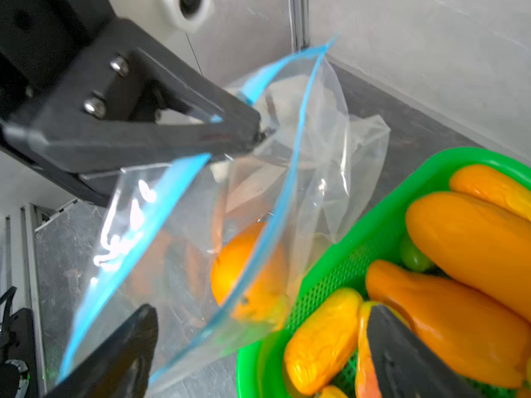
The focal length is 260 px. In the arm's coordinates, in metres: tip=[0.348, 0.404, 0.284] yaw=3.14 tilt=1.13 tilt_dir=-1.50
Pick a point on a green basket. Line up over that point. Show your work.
Green basket: at (370, 242)
Spot straight below the gripper: (298, 359)
Gap right in the image ≈ 0.090 m
Gap up in the image ≈ 0.101 m
Image right, in the arm's axes = (cos(yaw), sin(yaw)) = (cos(3.14), sin(3.14)) = (-1.000, 0.002)
Image up, in the arm's axes = (-sin(yaw), cos(yaw)) = (-0.002, -1.000)
Move = gap right * image right + gap up * image up = 0.090 * (-1.000, 0.002) + 0.101 * (-0.002, -1.000) = (-0.090, -0.101) m
Target = tip + move = (0.348, 0.404) + (-0.090, -0.101) = (0.258, 0.303) m
Length of the move = sqrt((-0.090)^2 + (-0.101)^2) = 0.135 m
Lined up before the move (within 0.02 m)? 0.135 >= 0.02, so no
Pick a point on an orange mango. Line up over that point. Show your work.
Orange mango: at (484, 341)
Spot straight below the gripper: (298, 359)
Gap right in the image ≈ 0.170 m
Gap up in the image ≈ 0.011 m
Image right, in the arm's axes = (cos(yaw), sin(yaw)) = (cos(3.14), sin(3.14)) = (-1.000, 0.002)
Image up, in the arm's axes = (-sin(yaw), cos(yaw)) = (-0.002, -1.000)
Move = gap right * image right + gap up * image up = 0.170 * (-1.000, 0.002) + 0.011 * (-0.002, -1.000) = (-0.170, -0.011) m
Target = tip + move = (0.348, 0.404) + (-0.170, -0.011) = (0.178, 0.393) m
Length of the move = sqrt((-0.170)^2 + (-0.011)^2) = 0.170 m
Lined up before the move (within 0.02 m)? 0.170 >= 0.02, so no
